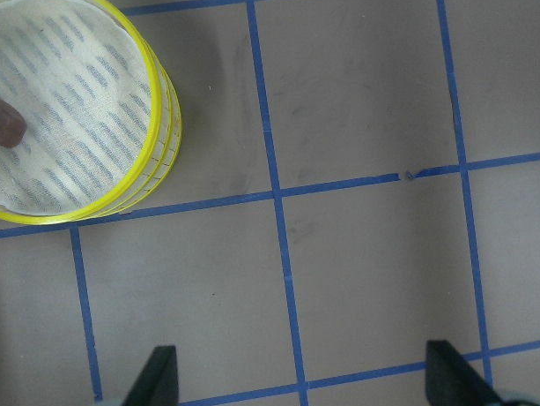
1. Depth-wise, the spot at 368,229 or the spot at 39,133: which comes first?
The spot at 39,133.
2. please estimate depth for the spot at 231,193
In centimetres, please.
49.4 cm.
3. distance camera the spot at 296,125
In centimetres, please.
49.7 cm.
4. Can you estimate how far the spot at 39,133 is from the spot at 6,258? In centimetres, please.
17.9 cm.
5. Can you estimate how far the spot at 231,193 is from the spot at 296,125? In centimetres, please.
11.5 cm.
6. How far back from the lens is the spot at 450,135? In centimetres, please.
50.8 cm.
